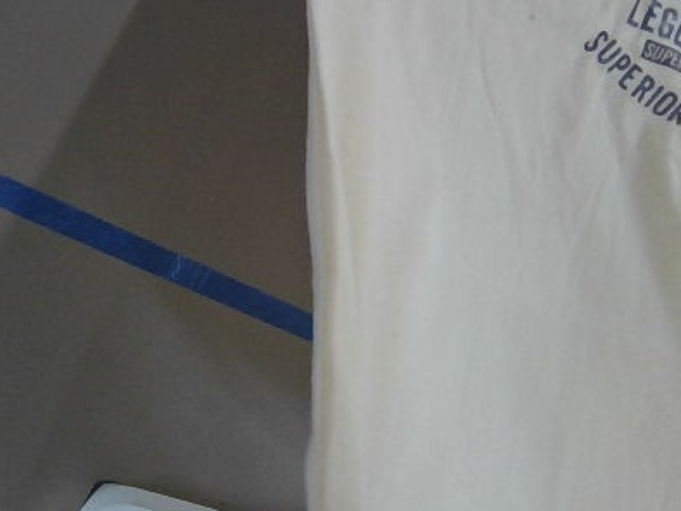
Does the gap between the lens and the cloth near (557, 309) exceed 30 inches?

No

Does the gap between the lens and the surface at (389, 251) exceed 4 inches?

Yes

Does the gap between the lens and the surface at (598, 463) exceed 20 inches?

No

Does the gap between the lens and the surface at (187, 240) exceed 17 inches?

No

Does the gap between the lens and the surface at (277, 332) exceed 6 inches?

Yes

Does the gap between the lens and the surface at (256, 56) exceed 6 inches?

Yes

